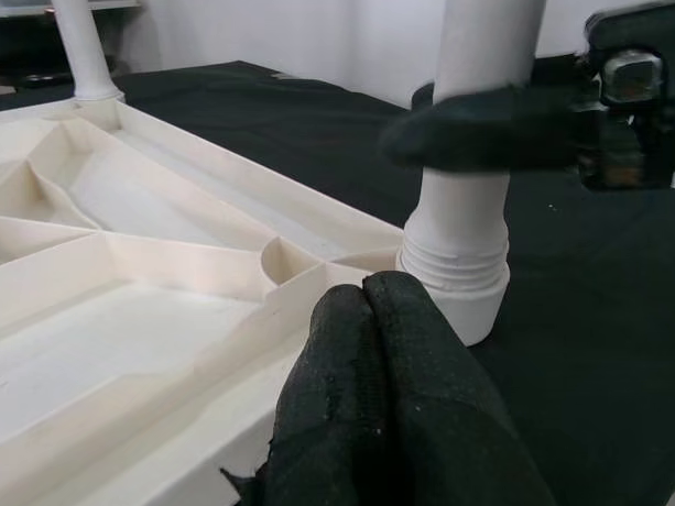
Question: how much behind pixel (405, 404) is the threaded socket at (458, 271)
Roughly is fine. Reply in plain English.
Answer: It's 146 mm farther away.

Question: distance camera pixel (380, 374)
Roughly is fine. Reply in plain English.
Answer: I'd estimate 65 mm.

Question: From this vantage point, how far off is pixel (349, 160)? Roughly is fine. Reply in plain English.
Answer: Approximately 470 mm.

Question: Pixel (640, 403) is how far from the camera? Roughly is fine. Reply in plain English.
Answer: Somewhere near 204 mm.

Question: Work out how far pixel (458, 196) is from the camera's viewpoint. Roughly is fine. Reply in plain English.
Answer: It's roughly 190 mm from the lens.

